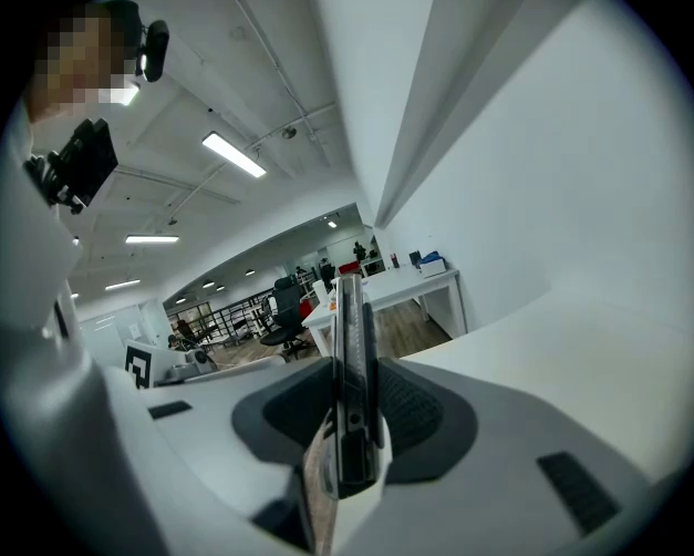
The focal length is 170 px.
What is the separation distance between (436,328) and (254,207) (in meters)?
4.372

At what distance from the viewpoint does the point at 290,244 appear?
4351 millimetres

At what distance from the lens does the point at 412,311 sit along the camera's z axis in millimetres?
2267

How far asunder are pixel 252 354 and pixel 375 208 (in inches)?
127.59

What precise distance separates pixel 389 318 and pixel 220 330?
480.2 cm

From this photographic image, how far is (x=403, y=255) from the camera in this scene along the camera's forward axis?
7.294 feet

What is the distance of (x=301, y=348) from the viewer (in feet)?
7.536

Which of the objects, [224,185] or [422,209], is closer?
[422,209]

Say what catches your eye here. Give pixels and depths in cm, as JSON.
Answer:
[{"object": "utility knife", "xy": [351, 381], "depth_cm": 9.8}]

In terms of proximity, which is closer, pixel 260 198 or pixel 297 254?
pixel 260 198

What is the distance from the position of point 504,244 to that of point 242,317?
4.772m

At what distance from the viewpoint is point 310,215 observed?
349.6 centimetres

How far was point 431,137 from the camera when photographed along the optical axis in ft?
1.962

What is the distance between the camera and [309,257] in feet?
14.758

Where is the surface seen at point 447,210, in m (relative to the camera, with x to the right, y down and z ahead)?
(0.531, -0.355, 0.761)

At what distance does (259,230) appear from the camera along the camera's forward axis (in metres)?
3.629

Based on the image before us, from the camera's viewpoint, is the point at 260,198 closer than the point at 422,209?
No

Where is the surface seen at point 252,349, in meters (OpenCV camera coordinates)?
(-1.911, 1.447, 3.002)
